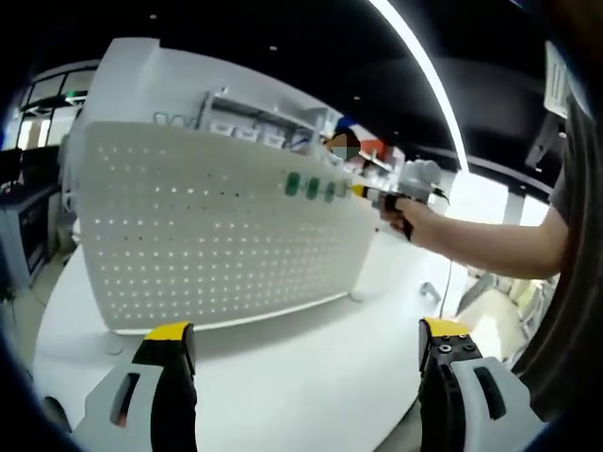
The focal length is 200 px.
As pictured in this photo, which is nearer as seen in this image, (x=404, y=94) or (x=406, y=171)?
(x=406, y=171)

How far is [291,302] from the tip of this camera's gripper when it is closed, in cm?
38.7

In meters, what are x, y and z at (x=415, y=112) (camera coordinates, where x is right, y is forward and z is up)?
(1.985, 2.696, 2.092)

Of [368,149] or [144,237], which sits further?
[368,149]

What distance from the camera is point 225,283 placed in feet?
1.151

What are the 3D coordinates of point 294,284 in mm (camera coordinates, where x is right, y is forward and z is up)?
(-23, 468, -131)

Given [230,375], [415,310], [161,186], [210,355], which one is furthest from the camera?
[415,310]

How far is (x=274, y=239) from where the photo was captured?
387 mm

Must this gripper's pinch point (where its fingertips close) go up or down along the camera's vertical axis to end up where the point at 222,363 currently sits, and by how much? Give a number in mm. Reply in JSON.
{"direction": "down", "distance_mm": 193}

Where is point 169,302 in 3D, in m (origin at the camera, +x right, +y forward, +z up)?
(-0.245, 0.286, -0.131)

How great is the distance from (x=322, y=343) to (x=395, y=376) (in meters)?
0.190

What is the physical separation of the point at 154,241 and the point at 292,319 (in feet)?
1.190

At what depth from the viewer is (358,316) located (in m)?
0.532

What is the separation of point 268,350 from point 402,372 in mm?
307

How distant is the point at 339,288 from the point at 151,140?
0.605m

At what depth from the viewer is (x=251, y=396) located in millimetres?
233

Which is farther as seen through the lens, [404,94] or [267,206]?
[404,94]

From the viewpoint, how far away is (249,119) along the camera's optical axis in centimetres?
244.8

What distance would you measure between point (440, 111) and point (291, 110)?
2.551 metres

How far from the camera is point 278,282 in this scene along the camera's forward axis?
0.433m

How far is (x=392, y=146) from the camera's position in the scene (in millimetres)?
4431

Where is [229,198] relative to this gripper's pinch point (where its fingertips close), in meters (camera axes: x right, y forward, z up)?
(-0.117, 0.178, 0.102)

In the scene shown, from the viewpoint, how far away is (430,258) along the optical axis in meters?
1.432

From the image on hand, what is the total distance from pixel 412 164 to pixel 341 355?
0.414m

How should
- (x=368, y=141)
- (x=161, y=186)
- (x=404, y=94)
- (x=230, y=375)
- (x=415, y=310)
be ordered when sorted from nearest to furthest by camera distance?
(x=161, y=186) < (x=230, y=375) < (x=415, y=310) < (x=404, y=94) < (x=368, y=141)

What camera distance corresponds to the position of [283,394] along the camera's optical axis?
25.5 centimetres

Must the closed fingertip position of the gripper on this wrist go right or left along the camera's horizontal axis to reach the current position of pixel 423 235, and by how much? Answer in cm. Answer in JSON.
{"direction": "right", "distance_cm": 20.1}
